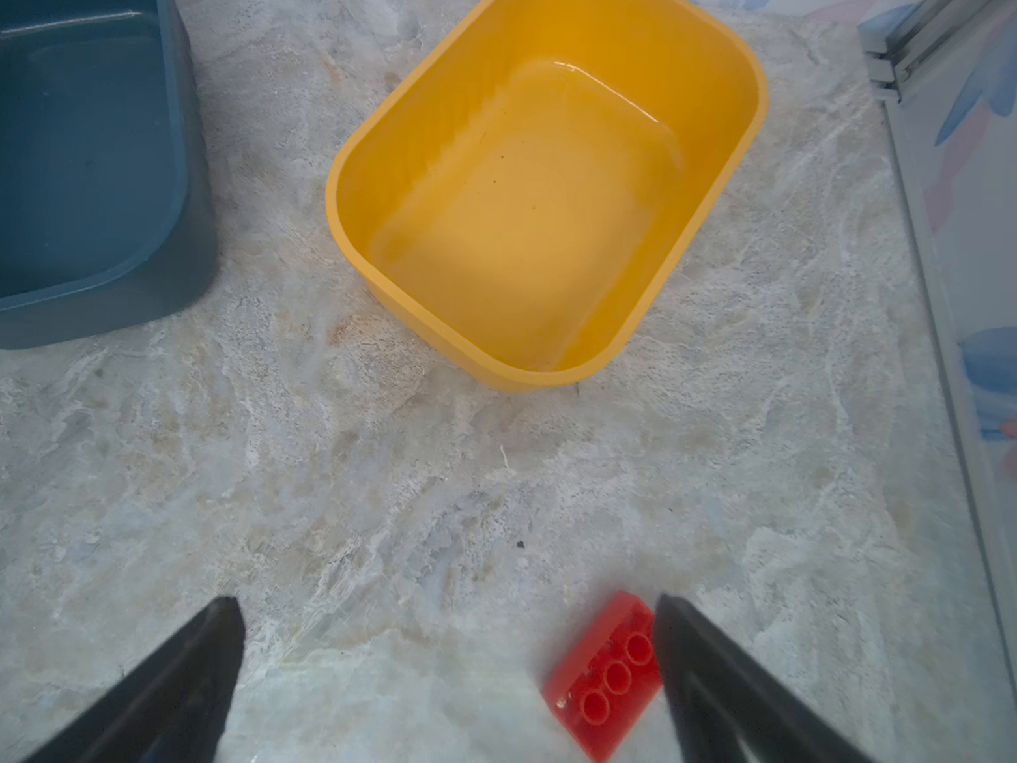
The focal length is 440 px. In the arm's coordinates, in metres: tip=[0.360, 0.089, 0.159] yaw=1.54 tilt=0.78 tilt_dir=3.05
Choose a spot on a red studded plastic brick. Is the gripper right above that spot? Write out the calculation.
Red studded plastic brick: pixel (601, 688)
Spot straight below the gripper: (429, 563)
Error right in the picture ≈ 0.081 m
Error up in the picture ≈ -0.052 m
Picture right, in the arm's axes = (cos(yaw), sin(yaw)) = (cos(1.54), sin(1.54)) = (0.031, 1.000)
Picture up, in the arm's axes = (-sin(yaw), cos(yaw)) = (-1.000, 0.031)
Move = error right × picture right + error up × picture up = 0.081 × (0.031, 1.000) + (-0.052) × (-1.000, 0.031) = (0.055, 0.079) m
New position = tip + move = (0.360, 0.089) + (0.055, 0.079) = (0.415, 0.168) m
Distance to move = √(0.055² + 0.079²) = 0.096 m
Lined up (within 0.02 m)? 0.096 ≥ 0.02, so no
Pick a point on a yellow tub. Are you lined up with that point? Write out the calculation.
Yellow tub: pixel (527, 183)
Spot straight below the gripper: (429, 563)
Error right in the picture ≈ 0.062 m
Error up in the picture ≈ 0.220 m
Picture right, in the arm's axes = (cos(yaw), sin(yaw)) = (cos(1.54), sin(1.54)) = (0.031, 1.000)
Picture up, in the arm's axes = (-sin(yaw), cos(yaw)) = (-1.000, 0.031)
Move = error right × picture right + error up × picture up = 0.062 × (0.031, 1.000) + 0.220 × (-1.000, 0.031) = (-0.218, 0.069) m
New position = tip + move = (0.360, 0.089) + (-0.218, 0.069) = (0.142, 0.158) m
Distance to move = √((-0.218)² + 0.069²) = 0.229 m
Lined up (within 0.02 m)? 0.229 ≥ 0.02, so no
